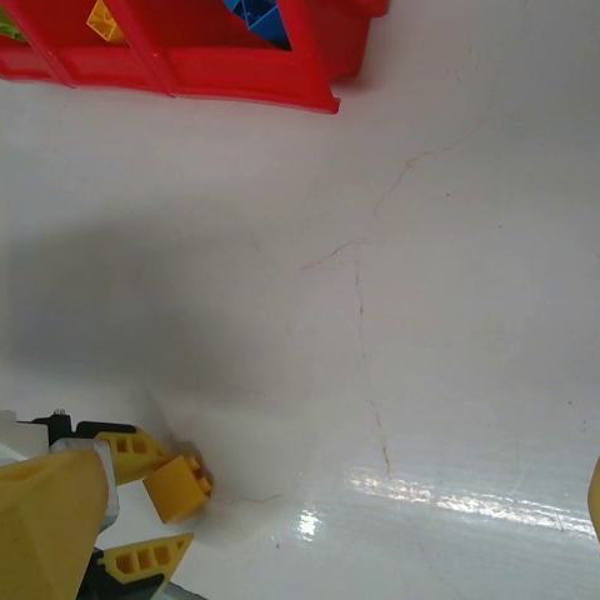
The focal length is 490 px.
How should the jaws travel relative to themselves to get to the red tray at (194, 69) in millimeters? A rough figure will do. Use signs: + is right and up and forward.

[-83, +65, +221]

